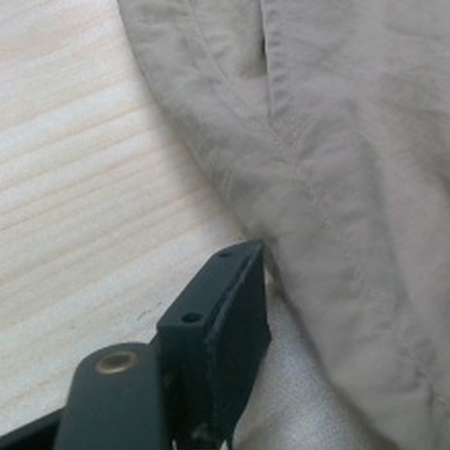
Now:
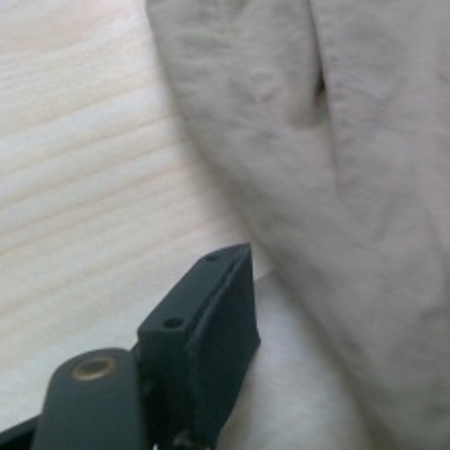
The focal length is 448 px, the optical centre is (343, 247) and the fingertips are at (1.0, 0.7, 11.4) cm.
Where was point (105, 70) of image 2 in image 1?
[81, 72]
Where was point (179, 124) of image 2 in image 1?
[151, 113]
